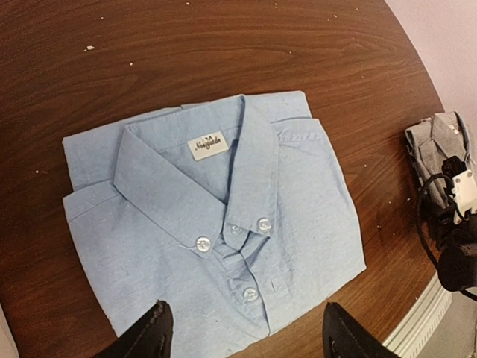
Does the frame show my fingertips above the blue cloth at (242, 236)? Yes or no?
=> no
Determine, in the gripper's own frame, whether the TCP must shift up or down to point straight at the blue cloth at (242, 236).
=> down
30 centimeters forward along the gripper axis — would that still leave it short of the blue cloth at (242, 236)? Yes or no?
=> no
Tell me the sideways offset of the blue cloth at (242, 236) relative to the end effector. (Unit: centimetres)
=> left 0.4 centimeters
